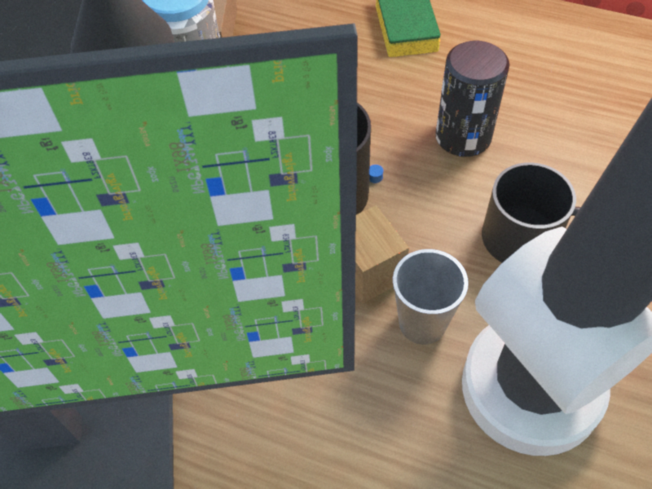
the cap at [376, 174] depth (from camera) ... 33 inches
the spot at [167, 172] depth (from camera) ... 14 inches
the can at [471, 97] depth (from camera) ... 30 inches
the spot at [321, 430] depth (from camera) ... 27 inches
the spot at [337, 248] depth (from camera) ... 17 inches
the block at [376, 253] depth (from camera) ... 28 inches
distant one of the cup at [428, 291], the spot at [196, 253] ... The cup at [428, 291]
